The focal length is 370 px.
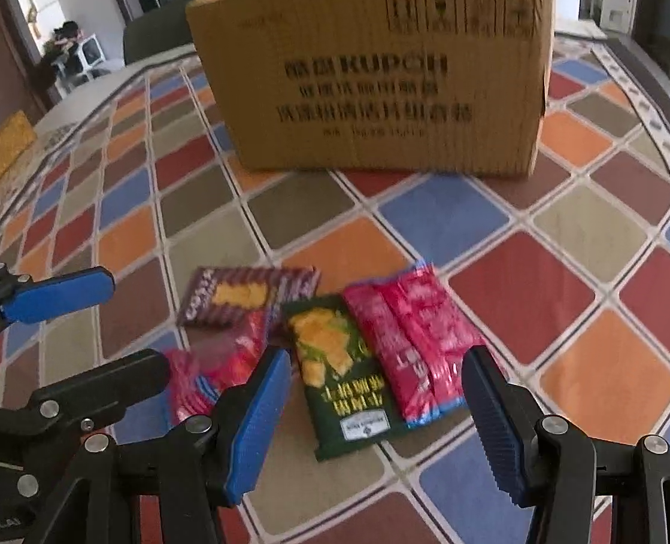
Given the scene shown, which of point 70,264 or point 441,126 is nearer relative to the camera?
point 441,126

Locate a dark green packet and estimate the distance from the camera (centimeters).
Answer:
(341,368), 17.2 centimeters

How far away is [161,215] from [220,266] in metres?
0.102

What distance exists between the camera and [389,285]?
190 millimetres

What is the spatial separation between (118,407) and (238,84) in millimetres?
216

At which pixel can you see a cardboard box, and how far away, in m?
(389, 63), 0.190 m

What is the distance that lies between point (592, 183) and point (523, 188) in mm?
59

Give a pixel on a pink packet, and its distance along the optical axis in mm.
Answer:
[419, 338], 165 mm

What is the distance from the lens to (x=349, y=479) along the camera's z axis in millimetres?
153

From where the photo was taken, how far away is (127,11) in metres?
1.368

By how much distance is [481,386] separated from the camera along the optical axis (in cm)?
9.4

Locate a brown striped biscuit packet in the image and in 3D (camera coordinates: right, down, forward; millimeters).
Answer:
(245, 296), at (-54, 15, 217)

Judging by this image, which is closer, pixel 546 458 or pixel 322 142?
pixel 546 458

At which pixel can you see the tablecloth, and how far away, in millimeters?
(599, 368), 150 millimeters

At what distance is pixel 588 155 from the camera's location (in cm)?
23.8

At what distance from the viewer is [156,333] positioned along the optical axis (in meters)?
0.227

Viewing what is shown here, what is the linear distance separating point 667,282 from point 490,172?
5.79 inches

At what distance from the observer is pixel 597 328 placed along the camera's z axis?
16.3 centimetres

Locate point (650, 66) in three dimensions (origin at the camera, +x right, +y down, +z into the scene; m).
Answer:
(2.277, -1.503, 1.631)

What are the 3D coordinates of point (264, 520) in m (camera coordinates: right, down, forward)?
(-0.037, 0.119, 0.146)

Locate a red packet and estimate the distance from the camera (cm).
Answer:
(227,368), 16.9 cm

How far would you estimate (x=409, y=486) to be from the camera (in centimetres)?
14.5

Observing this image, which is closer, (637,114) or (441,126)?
(441,126)
